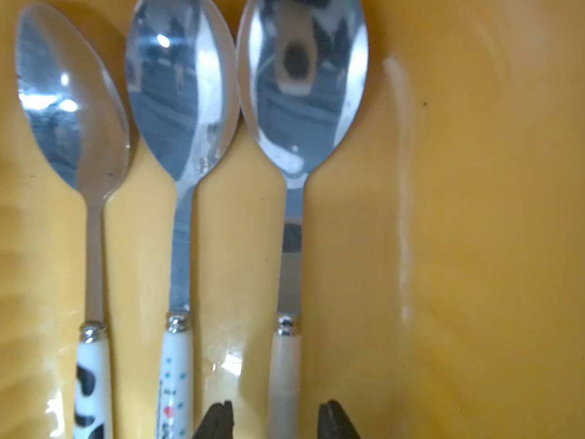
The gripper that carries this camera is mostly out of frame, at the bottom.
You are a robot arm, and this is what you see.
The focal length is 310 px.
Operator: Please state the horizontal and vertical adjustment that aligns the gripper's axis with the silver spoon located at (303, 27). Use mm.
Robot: 7 right, then 98 up
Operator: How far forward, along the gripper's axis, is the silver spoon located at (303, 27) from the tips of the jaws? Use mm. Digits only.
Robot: 32
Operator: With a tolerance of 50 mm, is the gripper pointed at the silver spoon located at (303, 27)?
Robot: No.
